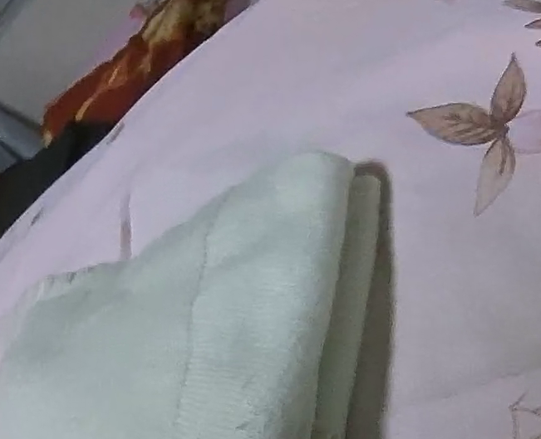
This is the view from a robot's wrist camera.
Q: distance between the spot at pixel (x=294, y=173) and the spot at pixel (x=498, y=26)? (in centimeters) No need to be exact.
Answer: About 10 centimeters.
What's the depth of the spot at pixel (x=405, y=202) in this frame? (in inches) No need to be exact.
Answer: About 8 inches.
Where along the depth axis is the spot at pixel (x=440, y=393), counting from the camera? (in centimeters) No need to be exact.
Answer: About 15 centimeters.
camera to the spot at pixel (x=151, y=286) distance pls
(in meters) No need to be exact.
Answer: About 0.22 meters.
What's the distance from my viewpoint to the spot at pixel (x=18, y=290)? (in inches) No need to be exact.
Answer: About 17 inches.
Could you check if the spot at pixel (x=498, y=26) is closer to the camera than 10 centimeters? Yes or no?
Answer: No.
